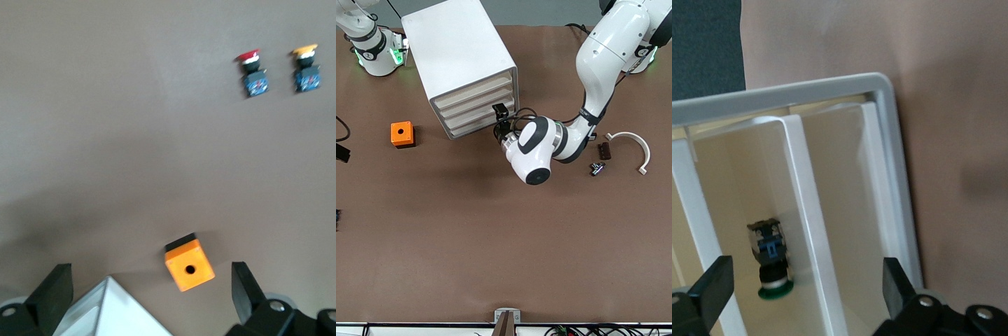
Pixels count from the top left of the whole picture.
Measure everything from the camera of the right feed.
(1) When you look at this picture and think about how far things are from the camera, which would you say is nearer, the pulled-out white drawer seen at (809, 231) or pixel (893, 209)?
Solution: The pulled-out white drawer seen at (809, 231)
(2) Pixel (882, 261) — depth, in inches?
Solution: 9.5 in
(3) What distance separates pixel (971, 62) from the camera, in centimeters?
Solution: 16.3 cm
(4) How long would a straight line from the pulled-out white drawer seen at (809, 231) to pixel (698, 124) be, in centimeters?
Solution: 9.2 cm
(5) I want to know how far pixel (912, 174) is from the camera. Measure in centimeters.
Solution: 22.2 cm
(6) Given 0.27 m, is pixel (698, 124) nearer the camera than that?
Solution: Yes
